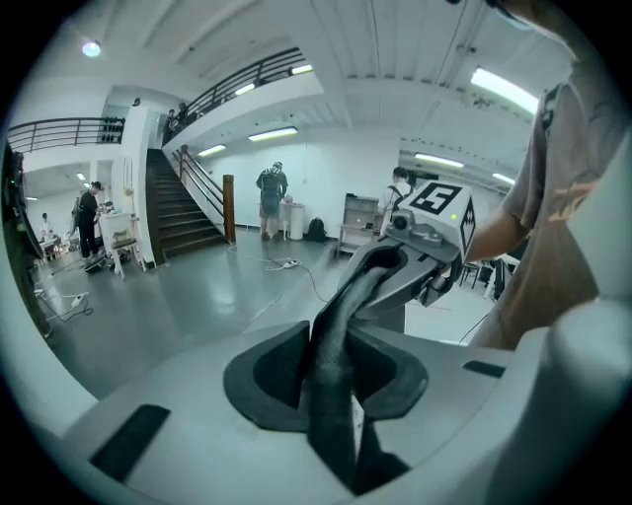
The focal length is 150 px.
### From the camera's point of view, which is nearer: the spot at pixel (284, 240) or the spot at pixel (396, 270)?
spot at pixel (396, 270)

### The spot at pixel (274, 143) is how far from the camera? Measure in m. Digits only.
3.11

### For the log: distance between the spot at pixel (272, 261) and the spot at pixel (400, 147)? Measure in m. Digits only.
3.87

